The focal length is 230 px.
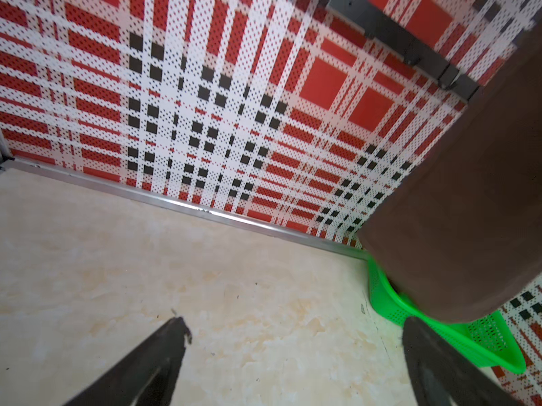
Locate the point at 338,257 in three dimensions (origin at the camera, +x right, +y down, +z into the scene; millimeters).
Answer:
(193, 142, 624)

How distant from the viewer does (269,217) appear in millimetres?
650

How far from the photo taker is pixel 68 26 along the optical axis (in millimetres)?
372

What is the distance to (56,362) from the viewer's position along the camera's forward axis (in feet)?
0.989

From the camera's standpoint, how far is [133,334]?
1.132 ft

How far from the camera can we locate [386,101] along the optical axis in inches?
17.36

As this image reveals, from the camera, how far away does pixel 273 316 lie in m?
0.437

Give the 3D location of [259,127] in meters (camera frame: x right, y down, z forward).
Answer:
(-0.021, -0.149, 0.482)

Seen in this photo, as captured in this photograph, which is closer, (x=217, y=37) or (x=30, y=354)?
(x=30, y=354)

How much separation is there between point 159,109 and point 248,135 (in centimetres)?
17.1

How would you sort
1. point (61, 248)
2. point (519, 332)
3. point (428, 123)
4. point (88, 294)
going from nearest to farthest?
point (88, 294), point (61, 248), point (428, 123), point (519, 332)

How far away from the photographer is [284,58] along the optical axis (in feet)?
1.298

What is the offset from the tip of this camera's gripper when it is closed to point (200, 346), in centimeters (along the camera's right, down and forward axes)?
(-11.5, 15.5, 26.6)

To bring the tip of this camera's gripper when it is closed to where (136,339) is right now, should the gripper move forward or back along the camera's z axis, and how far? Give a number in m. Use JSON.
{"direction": "forward", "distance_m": 0.247}

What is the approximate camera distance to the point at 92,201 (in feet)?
1.550

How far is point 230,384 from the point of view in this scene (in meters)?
0.341

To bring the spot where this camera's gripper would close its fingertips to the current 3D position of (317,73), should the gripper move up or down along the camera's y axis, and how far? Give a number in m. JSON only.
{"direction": "up", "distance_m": 0.273}

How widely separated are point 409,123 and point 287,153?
0.901ft

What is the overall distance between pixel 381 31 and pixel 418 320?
0.394m

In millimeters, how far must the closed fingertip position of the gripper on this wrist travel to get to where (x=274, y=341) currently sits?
357

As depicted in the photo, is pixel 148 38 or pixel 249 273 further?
pixel 249 273

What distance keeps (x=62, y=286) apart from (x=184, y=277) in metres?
0.160

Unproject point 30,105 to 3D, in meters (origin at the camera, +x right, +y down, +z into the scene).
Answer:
(-0.419, -0.161, 0.443)

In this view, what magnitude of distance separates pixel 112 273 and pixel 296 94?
1.409 feet

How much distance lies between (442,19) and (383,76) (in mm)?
112

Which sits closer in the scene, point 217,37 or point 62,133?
point 217,37

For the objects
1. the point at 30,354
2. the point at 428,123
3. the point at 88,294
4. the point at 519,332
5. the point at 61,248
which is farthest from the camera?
the point at 519,332
